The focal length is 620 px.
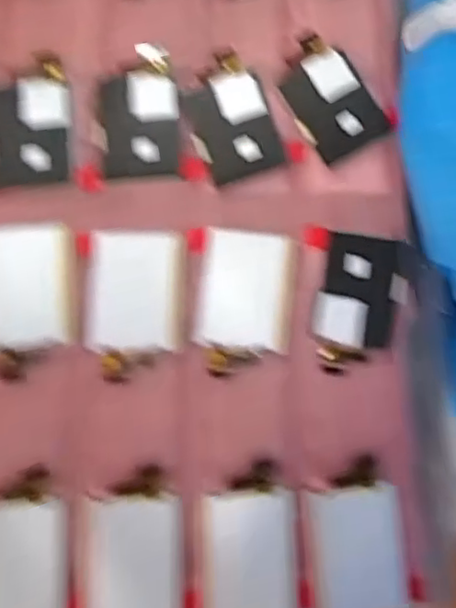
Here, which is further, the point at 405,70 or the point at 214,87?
the point at 214,87

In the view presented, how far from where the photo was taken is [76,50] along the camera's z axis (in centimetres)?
25.6

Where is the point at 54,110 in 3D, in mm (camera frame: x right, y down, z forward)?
(-73, -83, 254)

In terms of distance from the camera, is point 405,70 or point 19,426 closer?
point 405,70

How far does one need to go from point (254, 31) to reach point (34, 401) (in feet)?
0.589

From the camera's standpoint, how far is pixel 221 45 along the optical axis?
0.256 m

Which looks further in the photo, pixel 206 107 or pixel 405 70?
pixel 206 107

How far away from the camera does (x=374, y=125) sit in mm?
256

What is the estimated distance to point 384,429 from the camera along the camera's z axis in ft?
0.896

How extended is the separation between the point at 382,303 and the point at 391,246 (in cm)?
2.4

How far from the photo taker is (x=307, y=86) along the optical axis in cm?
25.5

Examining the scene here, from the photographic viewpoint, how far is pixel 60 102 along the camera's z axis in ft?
0.836

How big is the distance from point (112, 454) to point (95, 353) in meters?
0.040

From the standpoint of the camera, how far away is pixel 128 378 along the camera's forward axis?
26.8 centimetres

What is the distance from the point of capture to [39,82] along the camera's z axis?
25.3 cm

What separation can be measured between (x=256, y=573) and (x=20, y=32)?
9.55 inches

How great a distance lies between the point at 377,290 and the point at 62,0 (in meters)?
0.186

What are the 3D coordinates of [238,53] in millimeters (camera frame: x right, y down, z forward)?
(4, -111, 256)

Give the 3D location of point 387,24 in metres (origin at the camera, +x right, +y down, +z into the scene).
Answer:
(0.073, -0.128, 0.257)

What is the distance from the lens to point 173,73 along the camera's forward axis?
25.5 cm

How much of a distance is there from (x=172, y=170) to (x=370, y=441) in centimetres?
13.9
